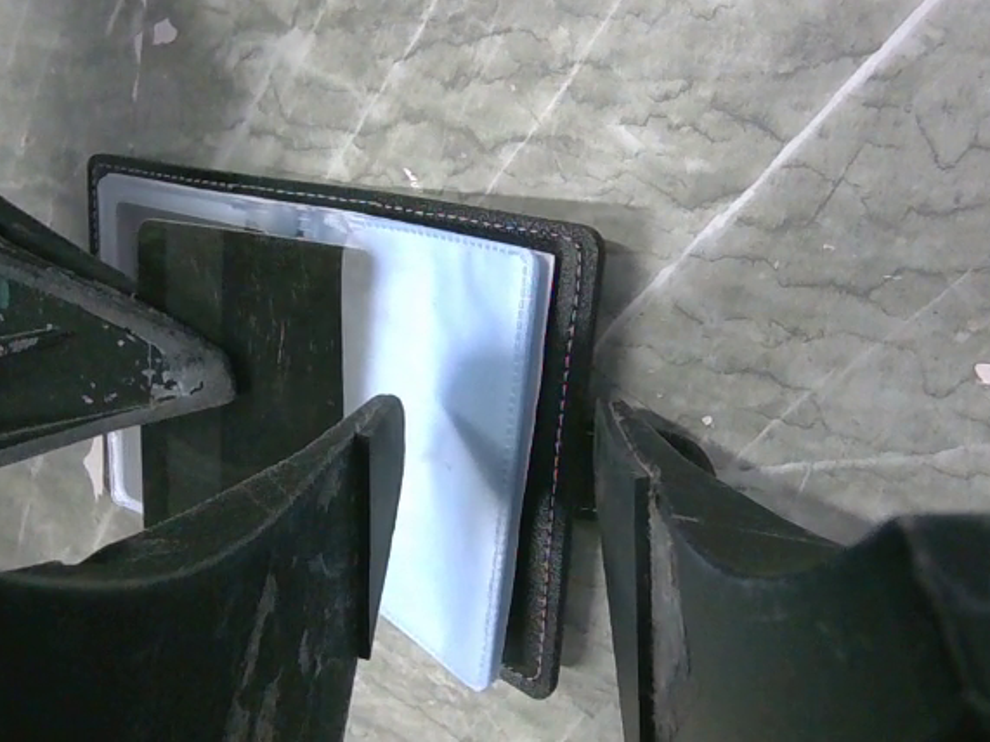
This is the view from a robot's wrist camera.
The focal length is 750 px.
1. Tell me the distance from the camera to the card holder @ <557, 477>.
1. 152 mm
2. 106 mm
1.
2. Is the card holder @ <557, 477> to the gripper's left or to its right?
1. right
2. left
1.
